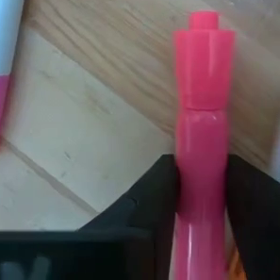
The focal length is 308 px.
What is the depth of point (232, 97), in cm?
10.0
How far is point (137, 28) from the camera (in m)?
0.101
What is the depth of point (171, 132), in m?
0.106
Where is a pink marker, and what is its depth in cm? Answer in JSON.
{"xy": [199, 102], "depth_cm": 9.1}
